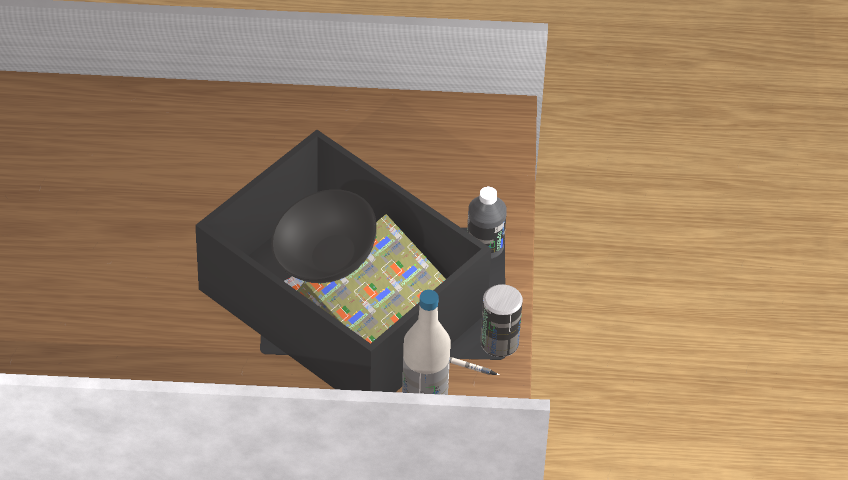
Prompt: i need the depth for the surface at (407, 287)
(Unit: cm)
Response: about 493 centimetres

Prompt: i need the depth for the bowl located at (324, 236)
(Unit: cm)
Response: about 492 centimetres

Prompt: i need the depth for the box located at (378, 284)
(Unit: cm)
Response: about 491 centimetres

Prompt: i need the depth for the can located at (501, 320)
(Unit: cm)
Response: about 485 centimetres

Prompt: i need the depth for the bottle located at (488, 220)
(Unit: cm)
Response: about 499 centimetres

